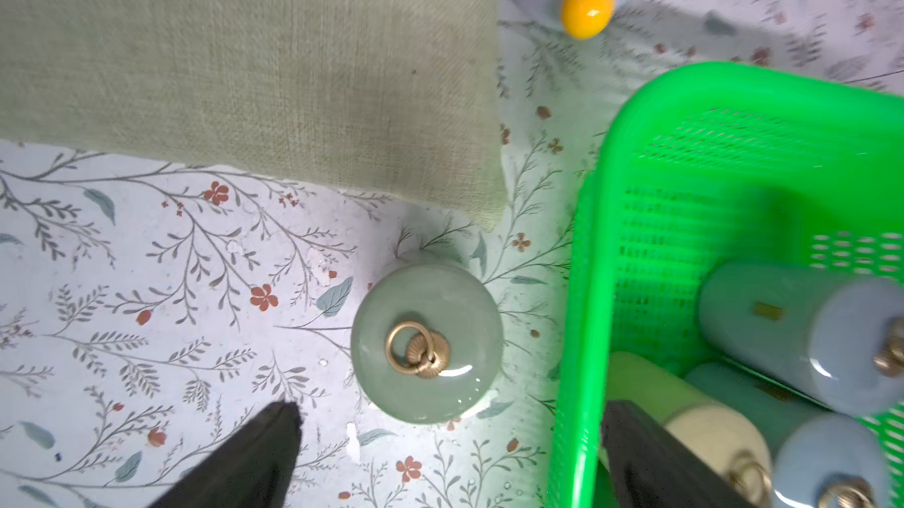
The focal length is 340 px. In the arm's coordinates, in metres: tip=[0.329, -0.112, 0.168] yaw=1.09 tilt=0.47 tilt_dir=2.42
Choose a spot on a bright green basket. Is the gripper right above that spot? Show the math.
Bright green basket: pixel (753, 162)
Spot straight below the gripper: (446, 337)
Error right in the image ≈ 0.228 m
Error up in the image ≈ 0.091 m
Image right, in the arm's axes = (cos(yaw), sin(yaw)) = (cos(1.09), sin(1.09)) = (0.462, 0.887)
Image up, in the arm's axes = (-sin(yaw), cos(yaw)) = (-0.887, 0.462)
Move = error right * image right + error up * image up = 0.228 * (0.462, 0.887) + 0.091 * (-0.887, 0.462) = (0.025, 0.244) m
New position = tip + move = (0.329, -0.112) + (0.025, 0.244) = (0.354, 0.132) m
Length of the move = sqrt(0.025^2 + 0.244^2) = 0.245 m
Lined up (within 0.02 m)? 0.245 >= 0.02, so no
